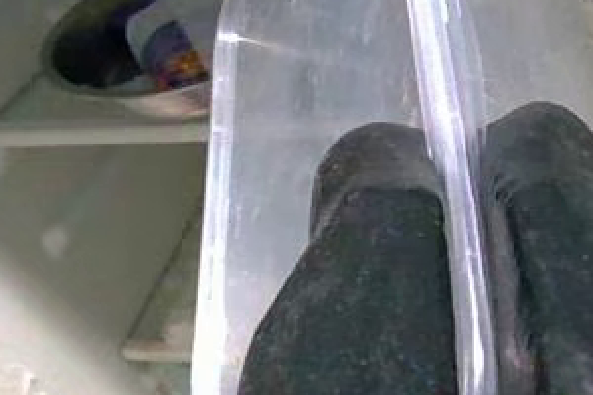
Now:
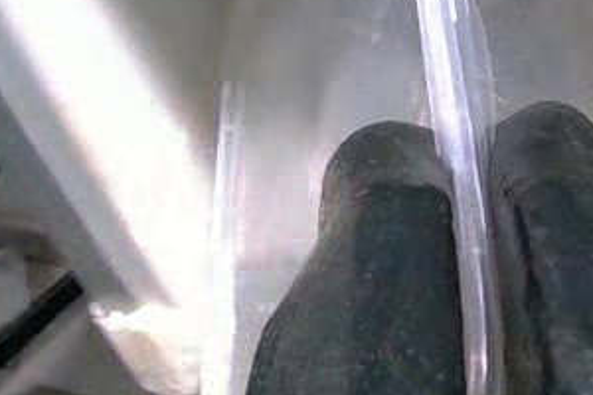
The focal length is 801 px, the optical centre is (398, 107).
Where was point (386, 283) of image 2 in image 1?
on the gripper
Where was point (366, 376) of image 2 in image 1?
on the gripper
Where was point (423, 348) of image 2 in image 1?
on the gripper
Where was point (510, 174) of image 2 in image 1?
on the gripper
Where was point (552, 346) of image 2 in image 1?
on the gripper
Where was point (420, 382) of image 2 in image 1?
on the gripper
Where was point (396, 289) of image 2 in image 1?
on the gripper
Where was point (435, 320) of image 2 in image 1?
on the gripper
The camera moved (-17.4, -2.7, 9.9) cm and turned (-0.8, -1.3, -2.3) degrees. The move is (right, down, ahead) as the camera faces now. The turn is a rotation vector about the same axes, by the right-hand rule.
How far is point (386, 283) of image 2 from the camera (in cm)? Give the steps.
In image 1: it moves with the camera, so can't triangulate
Depth by eye ≈ 6.3 cm
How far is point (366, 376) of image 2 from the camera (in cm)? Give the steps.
In image 1: it moves with the camera, so can't triangulate
Depth by eye ≈ 5.7 cm
